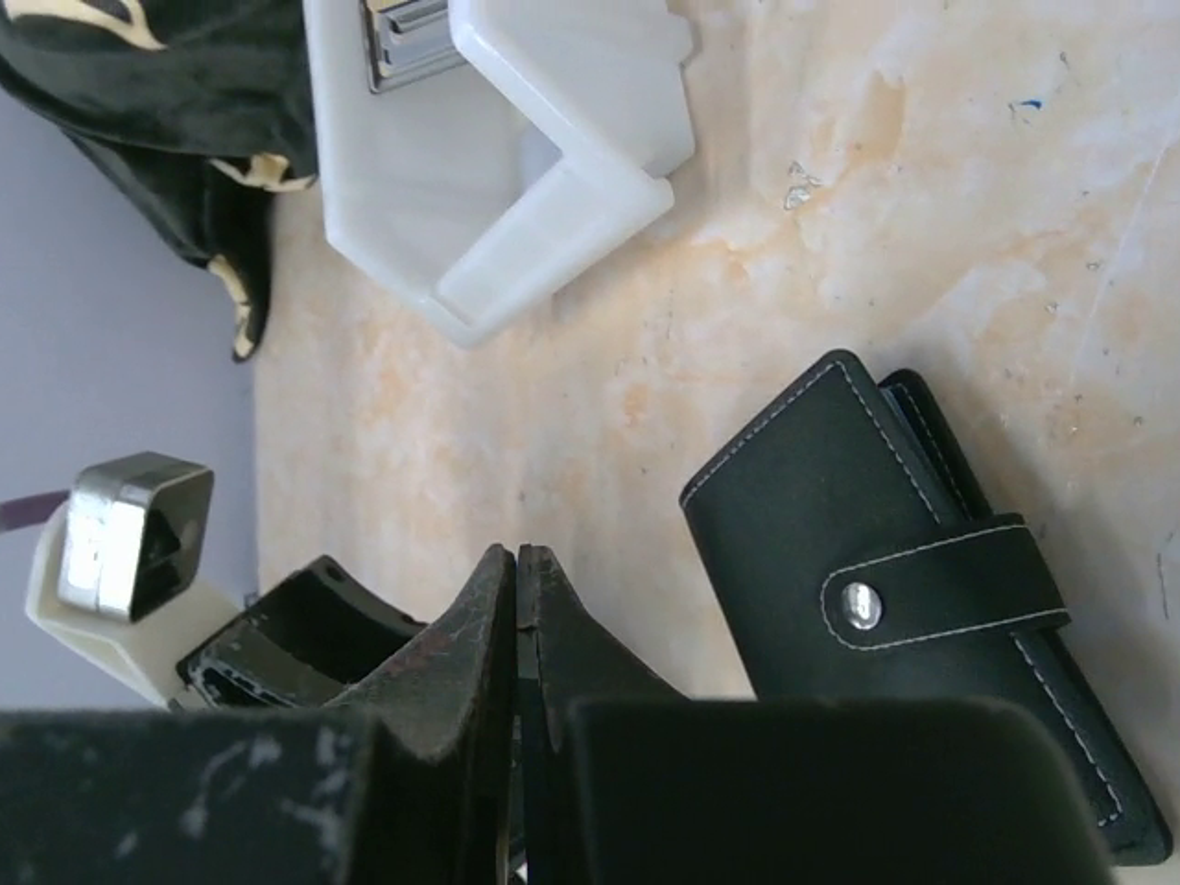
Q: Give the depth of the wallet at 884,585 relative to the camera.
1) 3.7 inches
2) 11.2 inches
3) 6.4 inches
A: 3
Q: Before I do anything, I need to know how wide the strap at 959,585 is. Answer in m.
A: 0.020 meters.
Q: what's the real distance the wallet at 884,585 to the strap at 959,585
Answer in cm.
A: 1.4 centimeters.
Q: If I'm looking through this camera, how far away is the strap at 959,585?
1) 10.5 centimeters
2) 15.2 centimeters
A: 2
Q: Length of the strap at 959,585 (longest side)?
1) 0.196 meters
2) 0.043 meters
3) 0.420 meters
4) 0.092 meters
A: 2
